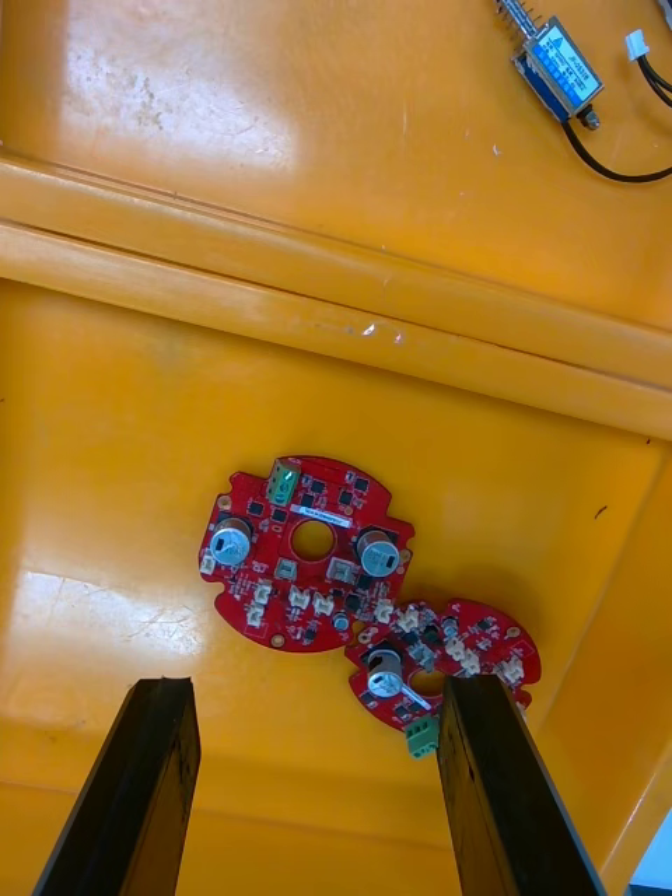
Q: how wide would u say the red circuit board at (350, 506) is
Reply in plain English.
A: Close to 9.1 cm.
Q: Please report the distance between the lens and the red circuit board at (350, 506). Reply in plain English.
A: 24.4 cm or so.
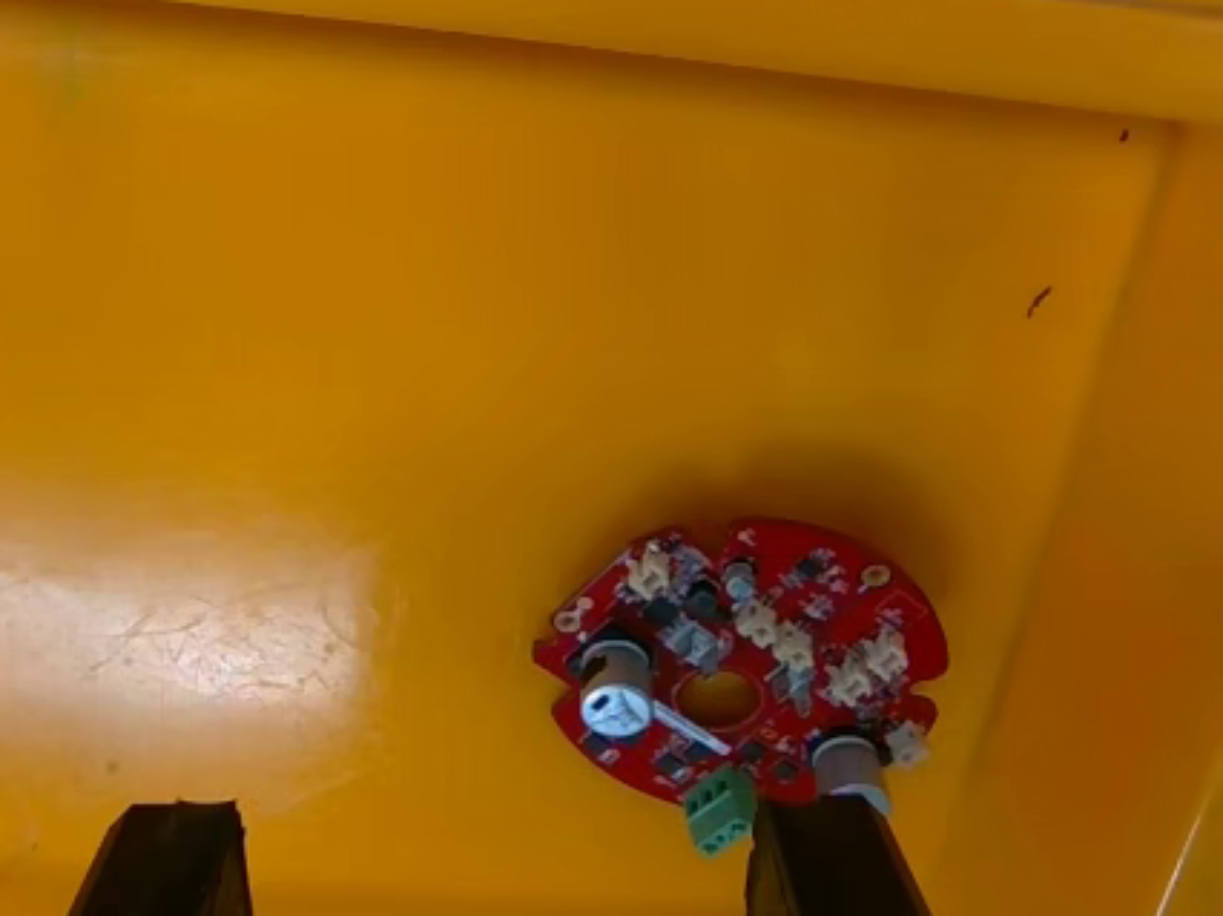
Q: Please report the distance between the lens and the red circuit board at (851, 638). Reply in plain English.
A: 25.4 cm or so.
